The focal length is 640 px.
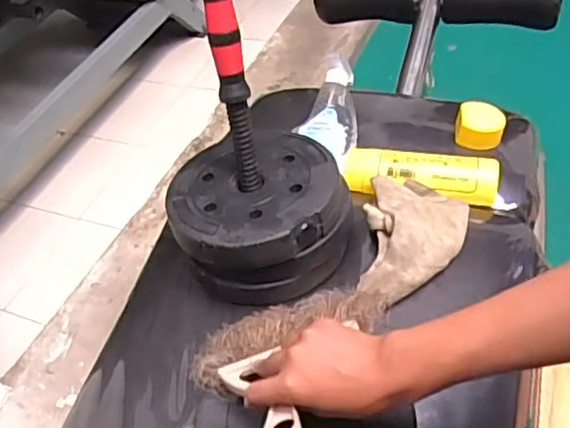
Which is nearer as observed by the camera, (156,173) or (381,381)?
(381,381)

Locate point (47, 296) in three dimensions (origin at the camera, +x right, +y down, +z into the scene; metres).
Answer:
(-0.774, 0.266, 2.065)

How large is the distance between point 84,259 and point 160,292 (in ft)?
4.55

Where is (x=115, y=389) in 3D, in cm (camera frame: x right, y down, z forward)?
(-18.7, 19.1, 70.5)

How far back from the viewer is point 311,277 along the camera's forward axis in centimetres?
68.0

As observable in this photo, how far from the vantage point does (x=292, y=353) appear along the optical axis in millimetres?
484

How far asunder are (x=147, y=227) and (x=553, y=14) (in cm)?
105.5

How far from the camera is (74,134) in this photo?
92.98 inches

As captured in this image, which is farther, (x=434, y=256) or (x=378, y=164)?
(x=378, y=164)

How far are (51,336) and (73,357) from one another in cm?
7.9

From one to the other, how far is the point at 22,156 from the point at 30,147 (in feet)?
0.15

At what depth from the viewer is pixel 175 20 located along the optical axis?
259.0cm

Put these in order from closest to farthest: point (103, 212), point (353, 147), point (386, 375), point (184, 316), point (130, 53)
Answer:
point (386, 375), point (184, 316), point (353, 147), point (103, 212), point (130, 53)

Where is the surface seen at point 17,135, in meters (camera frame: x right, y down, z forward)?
(-0.930, -0.274, 2.157)

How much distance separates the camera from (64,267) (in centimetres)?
208.4

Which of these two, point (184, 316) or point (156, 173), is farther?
point (156, 173)

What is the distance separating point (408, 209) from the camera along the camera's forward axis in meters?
0.71

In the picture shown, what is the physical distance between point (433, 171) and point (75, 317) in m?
0.99

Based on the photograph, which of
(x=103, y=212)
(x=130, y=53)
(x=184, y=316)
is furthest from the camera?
(x=130, y=53)

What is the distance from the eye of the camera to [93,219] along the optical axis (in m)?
2.10

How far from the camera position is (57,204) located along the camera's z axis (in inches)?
84.44

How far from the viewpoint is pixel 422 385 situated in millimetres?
451

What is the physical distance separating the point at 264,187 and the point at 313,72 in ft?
4.68
